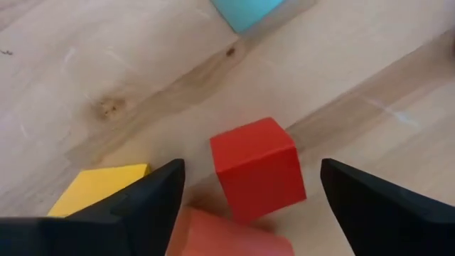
Input: Compute the depth of the blue block at (242, 11) in camera coordinates. [meters] Round it.
Output: 0.08
Input: Work out how far the red block at (253, 149) is from the camera's viewpoint. [meters] Round it.
Output: 0.09
Input: How wide is the red block at (253, 149), so I know how far to open the claw? [meters] Round it.
Output: 0.03
